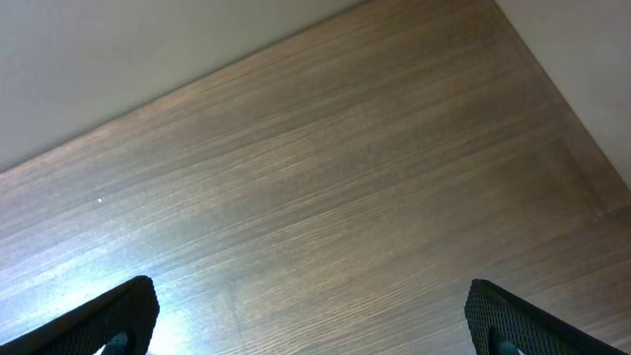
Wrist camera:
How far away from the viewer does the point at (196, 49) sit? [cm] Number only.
41.1
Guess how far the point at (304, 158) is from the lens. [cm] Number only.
41.8
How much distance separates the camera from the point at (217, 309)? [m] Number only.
0.388
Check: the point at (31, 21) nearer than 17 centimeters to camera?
Nope
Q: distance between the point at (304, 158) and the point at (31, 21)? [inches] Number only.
11.9
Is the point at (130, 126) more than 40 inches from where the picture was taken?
Nope
